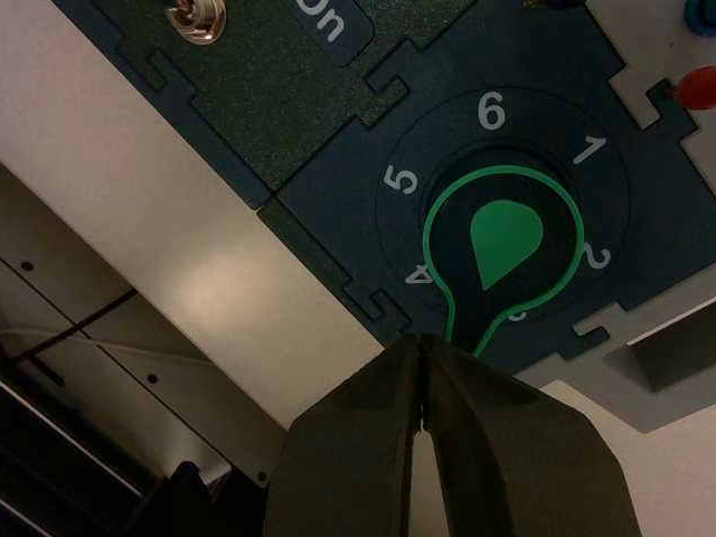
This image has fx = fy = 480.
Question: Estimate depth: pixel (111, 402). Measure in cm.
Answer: 45.2 centimetres

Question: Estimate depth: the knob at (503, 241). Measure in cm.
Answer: 12.3 centimetres

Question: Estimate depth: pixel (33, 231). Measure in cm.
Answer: 45.6 centimetres

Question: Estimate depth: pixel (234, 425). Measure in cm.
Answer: 49.5 centimetres

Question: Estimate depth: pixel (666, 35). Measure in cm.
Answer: 11.0 centimetres

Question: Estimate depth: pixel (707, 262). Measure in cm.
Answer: 13.0 centimetres

